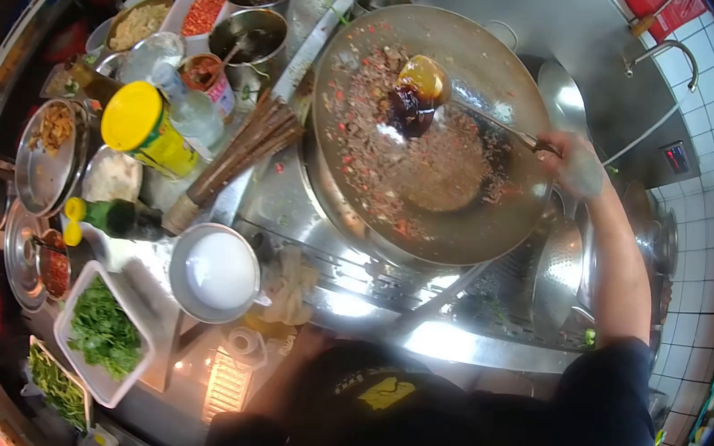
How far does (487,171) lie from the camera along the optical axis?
57.0 centimetres

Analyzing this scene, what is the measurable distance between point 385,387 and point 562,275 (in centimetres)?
64.1

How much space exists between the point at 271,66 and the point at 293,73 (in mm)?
87

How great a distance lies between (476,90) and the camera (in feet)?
1.800

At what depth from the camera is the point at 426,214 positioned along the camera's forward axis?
514mm

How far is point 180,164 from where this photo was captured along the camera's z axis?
0.418 meters

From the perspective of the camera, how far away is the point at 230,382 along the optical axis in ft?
3.766

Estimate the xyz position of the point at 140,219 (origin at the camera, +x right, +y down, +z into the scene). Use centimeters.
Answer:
(-34.1, -0.5, 34.0)

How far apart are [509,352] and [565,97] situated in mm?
747

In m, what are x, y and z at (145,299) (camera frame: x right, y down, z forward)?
(-0.413, 0.153, 0.410)

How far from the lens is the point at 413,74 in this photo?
45.3cm

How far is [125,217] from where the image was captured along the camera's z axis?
0.996ft

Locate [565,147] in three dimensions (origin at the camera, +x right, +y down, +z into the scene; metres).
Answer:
(0.282, -0.101, 0.285)

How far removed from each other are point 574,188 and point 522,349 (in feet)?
1.462

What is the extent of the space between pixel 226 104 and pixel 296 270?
0.323 m

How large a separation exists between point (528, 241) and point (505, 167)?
226 millimetres

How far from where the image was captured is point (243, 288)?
16.44 inches

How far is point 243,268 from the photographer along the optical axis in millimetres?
433
